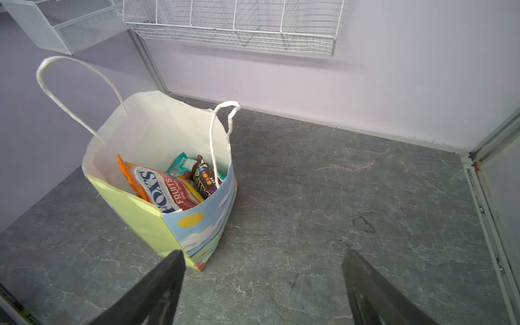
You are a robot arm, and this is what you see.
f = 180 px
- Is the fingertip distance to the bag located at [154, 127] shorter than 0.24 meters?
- No
